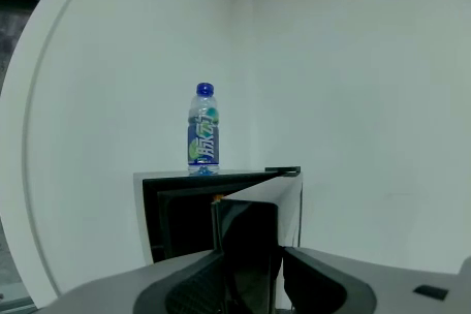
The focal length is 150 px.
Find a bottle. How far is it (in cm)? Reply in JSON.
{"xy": [203, 129], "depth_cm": 31.8}
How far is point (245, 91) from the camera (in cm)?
88.5
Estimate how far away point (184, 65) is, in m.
0.629
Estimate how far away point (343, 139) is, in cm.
67.8
